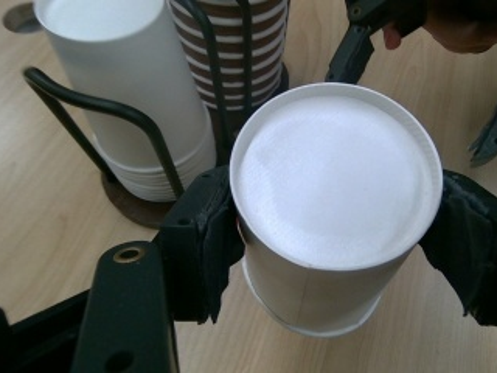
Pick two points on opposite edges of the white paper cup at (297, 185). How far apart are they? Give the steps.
Physical size: about 5.0 cm
Opposite edges: (237, 145), (405, 257)
Size in pixels = sqrt((405 - 237)^2 + (257 - 145)^2) = 202 px
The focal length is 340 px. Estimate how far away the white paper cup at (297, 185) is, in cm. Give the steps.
Depth = focal length * physical size / size in pixels = 340 * 5.0 / 202 = 8.4 cm
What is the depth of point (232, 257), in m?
0.09
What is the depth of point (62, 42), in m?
0.14
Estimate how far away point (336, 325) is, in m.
0.12
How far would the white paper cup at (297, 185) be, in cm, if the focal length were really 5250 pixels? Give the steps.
Depth = focal length * physical size / size in pixels = 5250 * 5.0 / 202 = 130.0 cm
